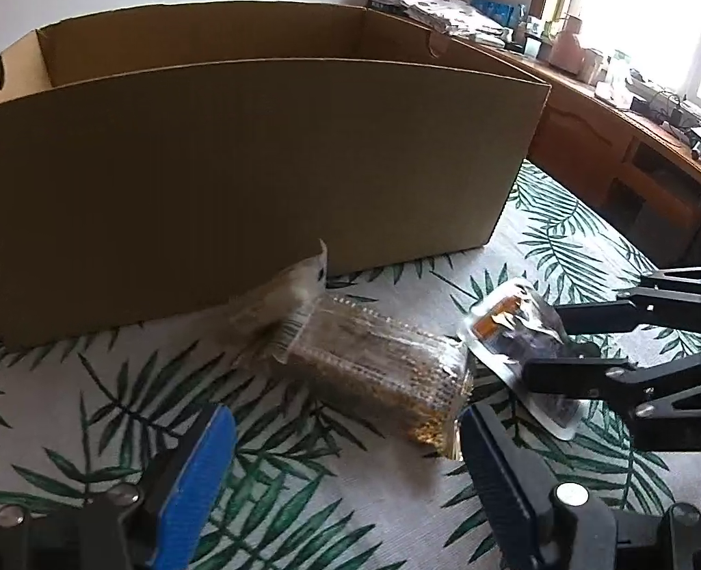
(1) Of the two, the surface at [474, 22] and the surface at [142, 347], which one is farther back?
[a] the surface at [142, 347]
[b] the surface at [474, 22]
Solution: b
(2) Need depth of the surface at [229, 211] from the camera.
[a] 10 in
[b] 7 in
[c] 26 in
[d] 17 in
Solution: b
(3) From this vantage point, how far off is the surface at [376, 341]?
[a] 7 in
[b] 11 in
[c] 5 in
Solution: a
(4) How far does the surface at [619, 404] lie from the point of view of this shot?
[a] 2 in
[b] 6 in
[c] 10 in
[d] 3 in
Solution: b
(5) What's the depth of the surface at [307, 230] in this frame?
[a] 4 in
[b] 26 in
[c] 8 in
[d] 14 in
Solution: c
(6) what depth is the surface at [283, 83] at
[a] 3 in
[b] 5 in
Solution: b
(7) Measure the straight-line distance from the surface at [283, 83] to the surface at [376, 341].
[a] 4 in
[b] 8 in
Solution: a
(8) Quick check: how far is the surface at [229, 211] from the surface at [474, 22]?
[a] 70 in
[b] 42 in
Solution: a
